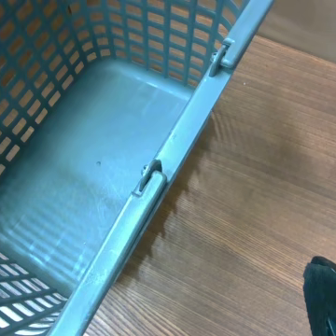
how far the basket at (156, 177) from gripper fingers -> The fingertips are 8.5 centimetres from the basket at (156, 177).
